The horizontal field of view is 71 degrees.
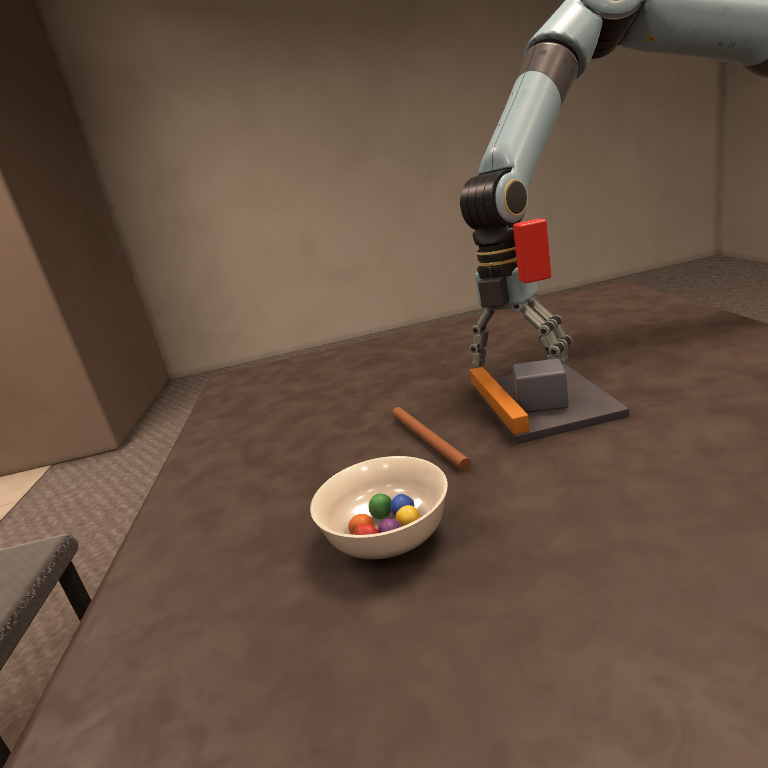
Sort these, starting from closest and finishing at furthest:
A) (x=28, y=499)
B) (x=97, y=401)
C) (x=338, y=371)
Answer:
(x=338, y=371)
(x=28, y=499)
(x=97, y=401)

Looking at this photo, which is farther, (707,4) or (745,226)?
(745,226)

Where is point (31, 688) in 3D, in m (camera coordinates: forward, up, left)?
(1.426, -0.803, 0.929)

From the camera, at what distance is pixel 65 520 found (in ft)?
7.35

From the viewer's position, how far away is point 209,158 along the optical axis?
3.43 metres

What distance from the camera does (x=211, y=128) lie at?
3371 mm

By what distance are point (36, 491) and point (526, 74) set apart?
2.77 metres

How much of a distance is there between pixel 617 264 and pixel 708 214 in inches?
29.21

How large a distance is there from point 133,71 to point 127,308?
1.40 meters

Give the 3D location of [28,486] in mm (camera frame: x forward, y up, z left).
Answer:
(2614, -495, 1718)

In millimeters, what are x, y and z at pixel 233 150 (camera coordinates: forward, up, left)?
(3428, 1479, 953)

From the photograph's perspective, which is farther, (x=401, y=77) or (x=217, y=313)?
(x=217, y=313)

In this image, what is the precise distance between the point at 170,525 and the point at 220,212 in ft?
10.81

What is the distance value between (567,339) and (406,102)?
3249 mm

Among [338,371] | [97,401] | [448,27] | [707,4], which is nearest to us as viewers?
[707,4]

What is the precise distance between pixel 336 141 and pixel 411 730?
3.63 meters

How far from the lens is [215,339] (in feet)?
12.53

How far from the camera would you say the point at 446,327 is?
113.0 centimetres

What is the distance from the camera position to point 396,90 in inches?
135.02

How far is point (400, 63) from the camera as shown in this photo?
338.1cm

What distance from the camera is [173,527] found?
0.61 m

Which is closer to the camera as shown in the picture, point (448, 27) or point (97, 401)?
point (97, 401)

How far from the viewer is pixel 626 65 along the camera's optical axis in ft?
11.65
